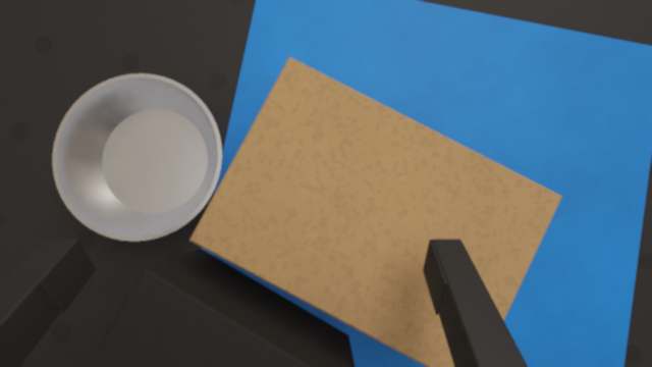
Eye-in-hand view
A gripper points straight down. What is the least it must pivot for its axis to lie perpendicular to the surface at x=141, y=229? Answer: ~61°
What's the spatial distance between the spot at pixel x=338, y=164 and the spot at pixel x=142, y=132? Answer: ~10.3 centimeters
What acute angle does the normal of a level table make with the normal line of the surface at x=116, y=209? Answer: ~50°
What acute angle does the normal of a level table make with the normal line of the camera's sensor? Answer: ~4°
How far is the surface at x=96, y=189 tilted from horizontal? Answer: ~51°
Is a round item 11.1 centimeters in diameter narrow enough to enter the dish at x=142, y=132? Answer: no
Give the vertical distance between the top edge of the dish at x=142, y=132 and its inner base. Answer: ~1.5 centimeters
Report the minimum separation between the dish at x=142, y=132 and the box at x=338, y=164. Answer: ~0.7 centimeters
